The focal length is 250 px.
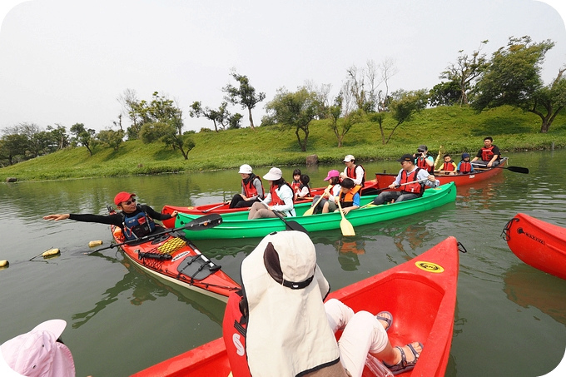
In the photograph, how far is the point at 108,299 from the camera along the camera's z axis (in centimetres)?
421

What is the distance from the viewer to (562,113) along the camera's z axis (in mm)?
29594

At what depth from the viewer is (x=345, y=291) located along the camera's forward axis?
2760mm

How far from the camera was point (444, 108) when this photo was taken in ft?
120

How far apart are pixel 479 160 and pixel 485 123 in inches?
1032

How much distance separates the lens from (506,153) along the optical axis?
20.7 m

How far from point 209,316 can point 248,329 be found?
2.76 m

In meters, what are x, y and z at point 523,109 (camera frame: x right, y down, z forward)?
(27.06, -8.91, 28.12)

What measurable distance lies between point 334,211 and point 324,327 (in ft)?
17.6

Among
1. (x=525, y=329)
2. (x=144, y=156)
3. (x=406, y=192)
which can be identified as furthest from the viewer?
(x=144, y=156)

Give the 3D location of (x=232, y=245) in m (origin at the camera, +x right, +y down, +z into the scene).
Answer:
(-1.20, 1.36, 5.93)

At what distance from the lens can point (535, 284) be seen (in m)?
3.65

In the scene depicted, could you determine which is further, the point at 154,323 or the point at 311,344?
the point at 154,323

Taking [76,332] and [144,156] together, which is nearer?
[76,332]

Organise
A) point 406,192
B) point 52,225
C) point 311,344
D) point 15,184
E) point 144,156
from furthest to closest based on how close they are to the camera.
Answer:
point 144,156 → point 15,184 → point 52,225 → point 406,192 → point 311,344

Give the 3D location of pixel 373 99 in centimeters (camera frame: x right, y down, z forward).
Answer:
(1626, -1604, 4494)

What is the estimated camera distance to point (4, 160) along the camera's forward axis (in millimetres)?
56656

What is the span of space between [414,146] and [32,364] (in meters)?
28.7

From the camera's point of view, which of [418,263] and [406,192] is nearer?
[418,263]

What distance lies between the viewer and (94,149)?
4531 cm

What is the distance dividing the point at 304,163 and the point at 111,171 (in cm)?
2037

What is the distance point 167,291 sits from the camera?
13.8 feet

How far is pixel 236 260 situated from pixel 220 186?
34.1 ft
